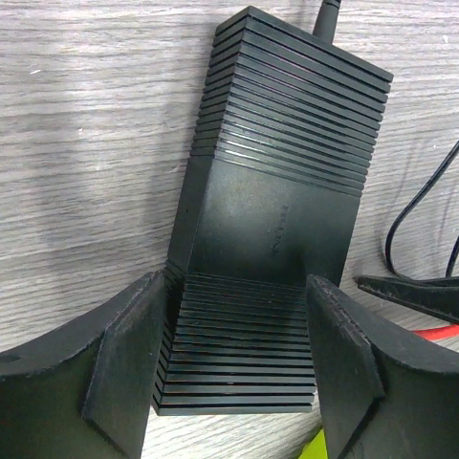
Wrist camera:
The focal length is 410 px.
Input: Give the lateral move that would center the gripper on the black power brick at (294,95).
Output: 2.1cm to the right
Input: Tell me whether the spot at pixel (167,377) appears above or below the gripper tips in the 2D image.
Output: below
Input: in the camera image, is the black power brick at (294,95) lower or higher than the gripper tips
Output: higher
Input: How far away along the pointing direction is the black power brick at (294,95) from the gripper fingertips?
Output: 4.7cm
